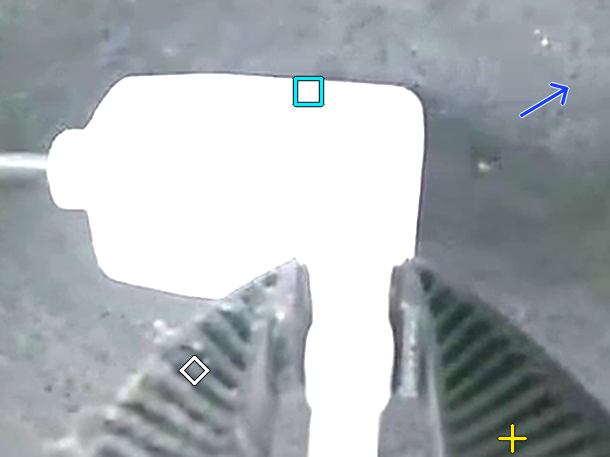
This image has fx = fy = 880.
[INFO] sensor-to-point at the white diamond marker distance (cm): 10.7
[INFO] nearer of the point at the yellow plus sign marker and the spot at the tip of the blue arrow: point at the yellow plus sign marker
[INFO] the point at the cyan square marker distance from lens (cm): 13.4
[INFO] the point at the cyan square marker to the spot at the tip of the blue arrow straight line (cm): 3.9
